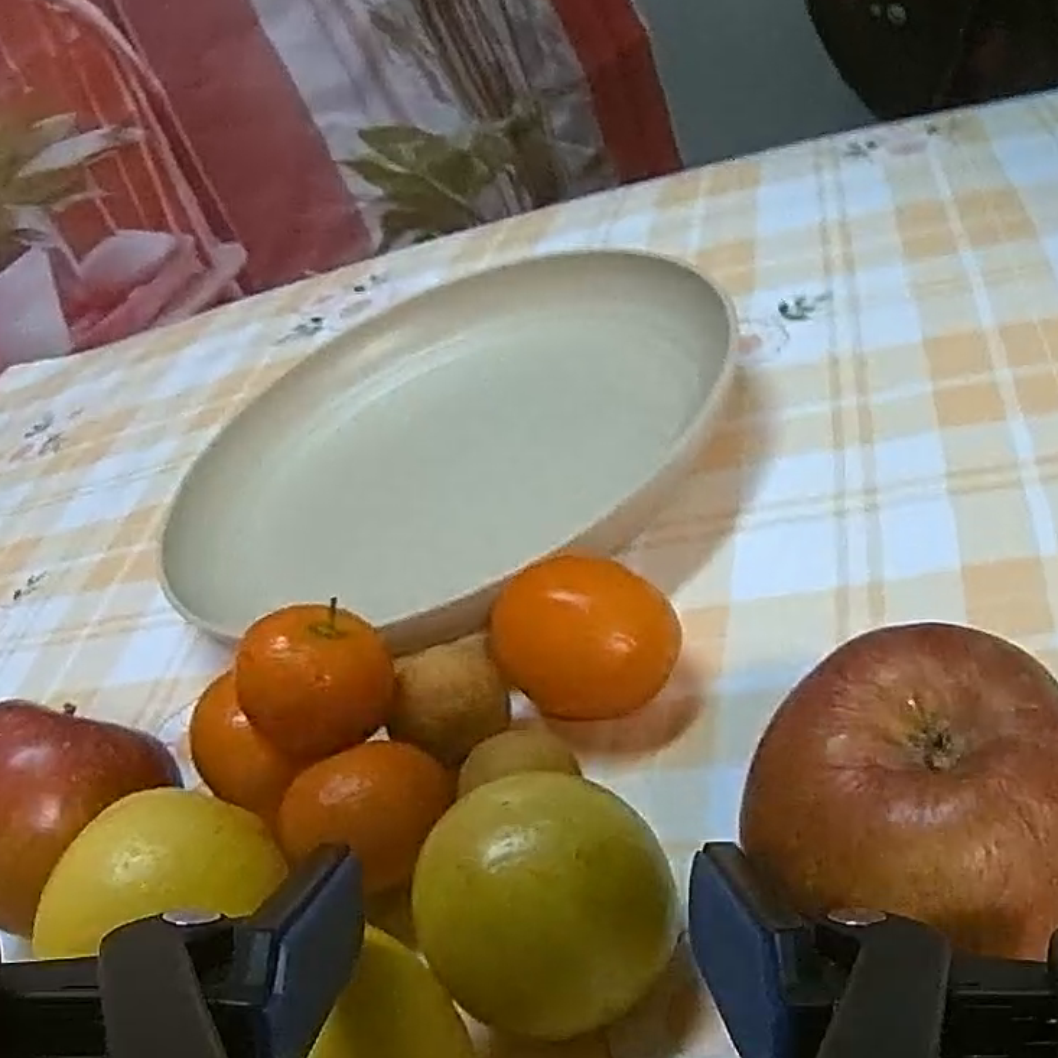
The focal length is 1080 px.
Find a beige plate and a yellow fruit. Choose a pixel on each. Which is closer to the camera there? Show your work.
Beige plate: at (513, 416), depth ≈ 35.3 cm
Yellow fruit: at (544, 899), depth ≈ 16.8 cm
Compare the depths: 16.8 < 35.3
Closer: yellow fruit
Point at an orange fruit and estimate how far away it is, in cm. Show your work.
Location: (585, 631)
Edges: (519, 573), (650, 699)
Size in the image = √((650 − 519)² + (699 − 573)²) = 182 px
Physical size ≈ 4.1 cm
Distance = focal length × physical size / size in the image = 1080 × 4.1 / 182 = 24.3 cm
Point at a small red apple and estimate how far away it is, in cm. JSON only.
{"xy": [930, 775], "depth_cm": 13.8}
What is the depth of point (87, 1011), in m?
0.087
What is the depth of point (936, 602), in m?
0.231
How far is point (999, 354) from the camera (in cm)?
28.7
